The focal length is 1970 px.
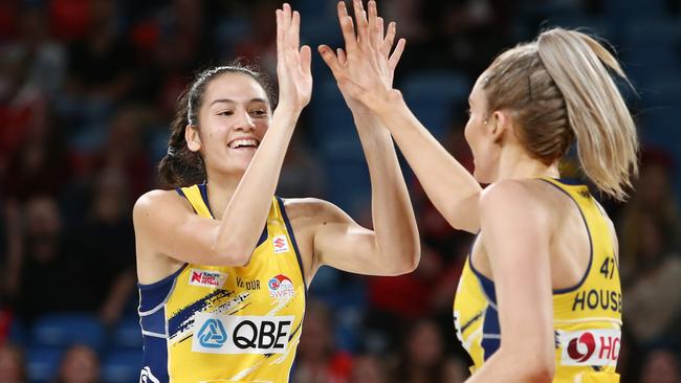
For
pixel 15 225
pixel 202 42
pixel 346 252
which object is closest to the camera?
pixel 346 252

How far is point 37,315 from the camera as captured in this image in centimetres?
1585

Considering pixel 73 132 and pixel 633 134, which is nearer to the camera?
pixel 633 134

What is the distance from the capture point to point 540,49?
5.26m

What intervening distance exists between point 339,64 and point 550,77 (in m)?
1.36

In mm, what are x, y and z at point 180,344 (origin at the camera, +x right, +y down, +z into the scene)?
(-547, 526, 6748)

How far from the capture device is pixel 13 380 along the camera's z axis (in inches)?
533

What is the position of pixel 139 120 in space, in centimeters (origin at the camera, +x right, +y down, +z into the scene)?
(-184, -65, 1809)

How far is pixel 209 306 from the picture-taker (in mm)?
6748

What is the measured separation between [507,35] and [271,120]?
11.5m

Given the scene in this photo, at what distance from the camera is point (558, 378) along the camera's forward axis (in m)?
5.05

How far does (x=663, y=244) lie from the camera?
14070mm

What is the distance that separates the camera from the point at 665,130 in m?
16.6

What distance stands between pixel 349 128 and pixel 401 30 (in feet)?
3.64

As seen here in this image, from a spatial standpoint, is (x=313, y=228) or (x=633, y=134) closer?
(x=633, y=134)

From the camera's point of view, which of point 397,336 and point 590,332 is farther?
point 397,336

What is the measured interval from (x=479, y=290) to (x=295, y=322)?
178 centimetres

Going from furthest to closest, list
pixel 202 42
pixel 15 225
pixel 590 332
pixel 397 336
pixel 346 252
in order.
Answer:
pixel 202 42 > pixel 15 225 > pixel 397 336 > pixel 346 252 > pixel 590 332

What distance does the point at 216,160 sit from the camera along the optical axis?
713 centimetres

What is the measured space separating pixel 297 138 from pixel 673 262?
424 cm

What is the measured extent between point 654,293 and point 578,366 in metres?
8.71

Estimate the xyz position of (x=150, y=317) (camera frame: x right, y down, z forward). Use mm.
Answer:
(-665, 442, 6888)

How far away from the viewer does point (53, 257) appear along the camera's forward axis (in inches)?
613
